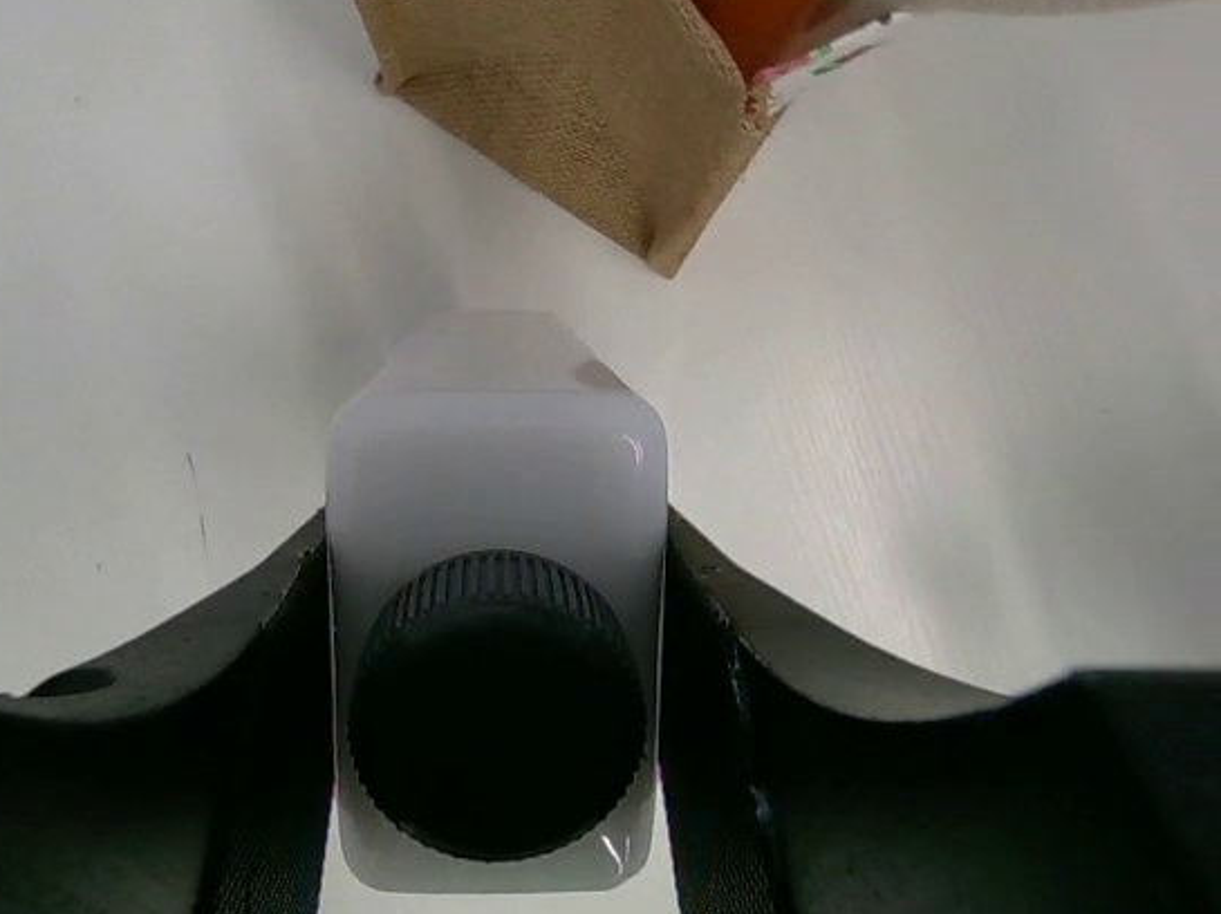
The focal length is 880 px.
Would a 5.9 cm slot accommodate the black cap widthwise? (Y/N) Y.
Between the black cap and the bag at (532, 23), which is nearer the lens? The black cap.
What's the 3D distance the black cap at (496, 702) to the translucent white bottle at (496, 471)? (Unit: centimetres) 2.9 cm.
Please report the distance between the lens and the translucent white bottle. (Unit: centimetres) 11.4 cm.
